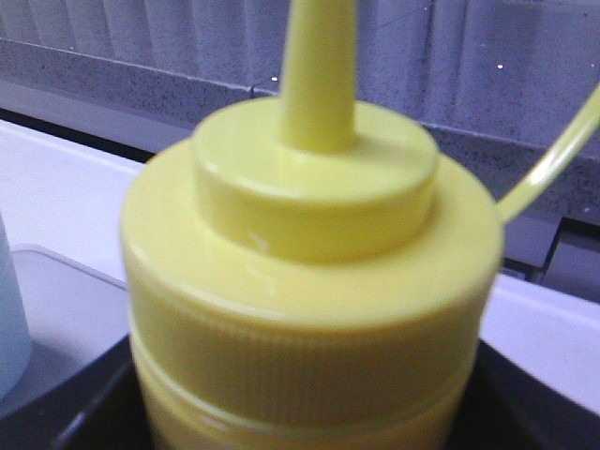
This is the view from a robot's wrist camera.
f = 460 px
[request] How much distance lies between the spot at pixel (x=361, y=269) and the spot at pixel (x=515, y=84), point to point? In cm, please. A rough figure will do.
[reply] 36
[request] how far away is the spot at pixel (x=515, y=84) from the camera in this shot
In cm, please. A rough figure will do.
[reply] 36
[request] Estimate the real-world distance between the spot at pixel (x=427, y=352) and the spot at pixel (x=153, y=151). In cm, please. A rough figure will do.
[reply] 43
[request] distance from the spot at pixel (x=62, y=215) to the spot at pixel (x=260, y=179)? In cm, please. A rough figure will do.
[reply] 36
